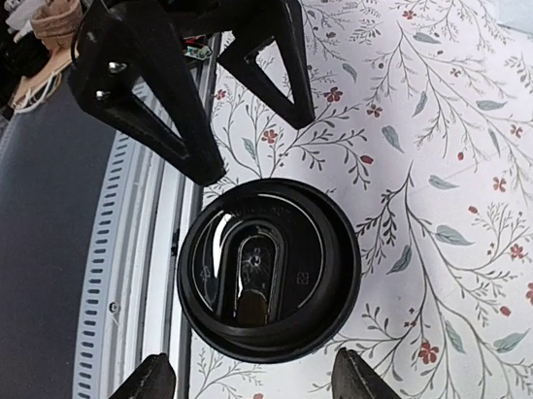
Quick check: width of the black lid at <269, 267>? around 81 millimeters
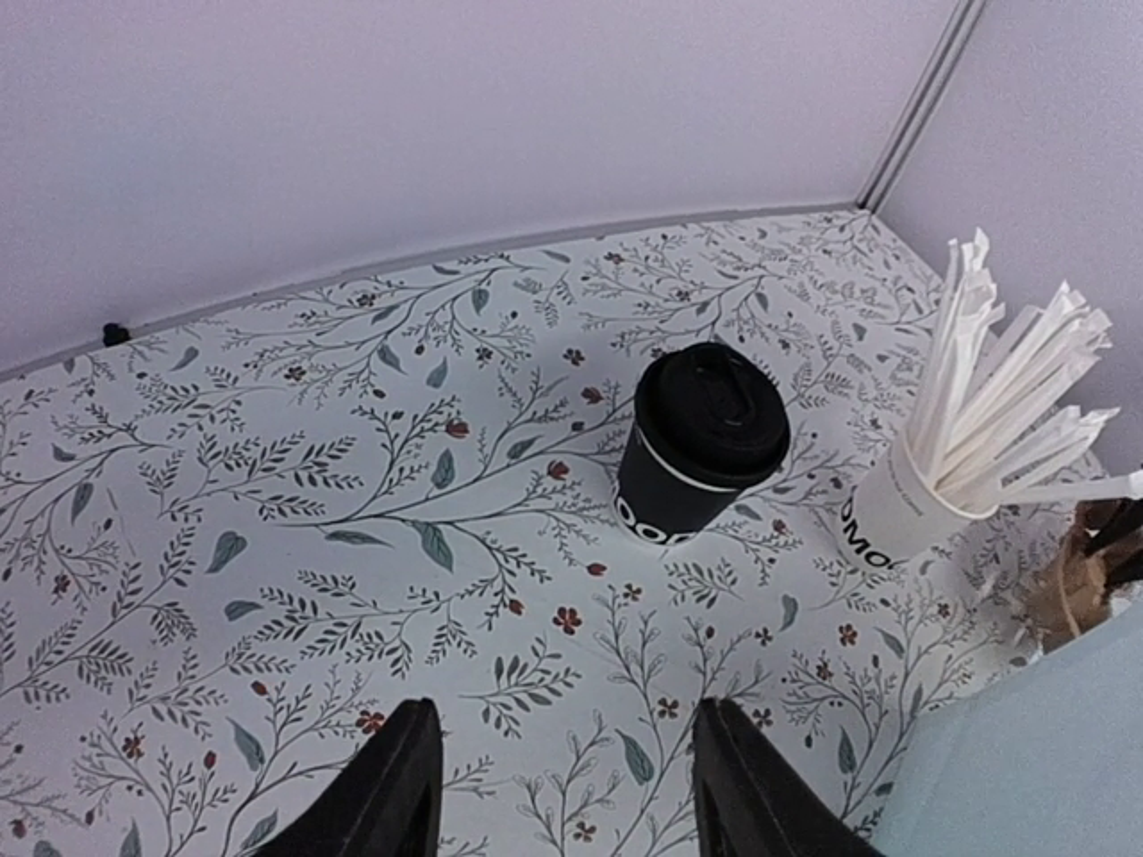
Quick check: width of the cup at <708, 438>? around 79 millimeters
